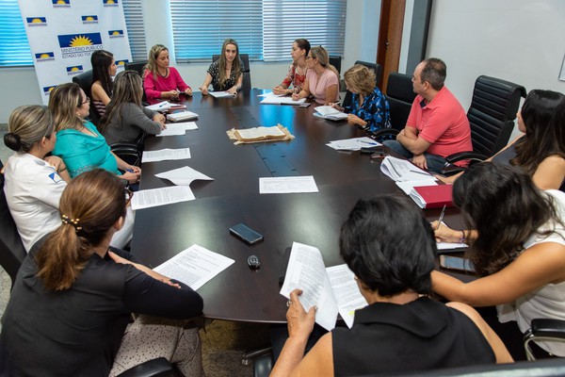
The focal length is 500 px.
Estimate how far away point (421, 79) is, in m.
3.067
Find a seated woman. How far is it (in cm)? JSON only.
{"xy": [38, 177], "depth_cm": 211.4}
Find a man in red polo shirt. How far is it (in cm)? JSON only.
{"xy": [432, 121], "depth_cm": 304.0}
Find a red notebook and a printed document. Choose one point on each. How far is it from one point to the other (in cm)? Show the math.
Red notebook: at (433, 196), depth: about 223.0 cm
Printed document: at (194, 266), depth: about 183.9 cm
Offset in the image plane: about 103.1 cm
Depth offset = 223.0 - 183.9 = 39.1 cm
Distance = sqrt(offset in the image plane^2 + depth offset^2) = sqrt(103.1^2 + 39.1^2) = 110.3 cm
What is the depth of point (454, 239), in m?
1.965
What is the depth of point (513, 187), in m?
1.626
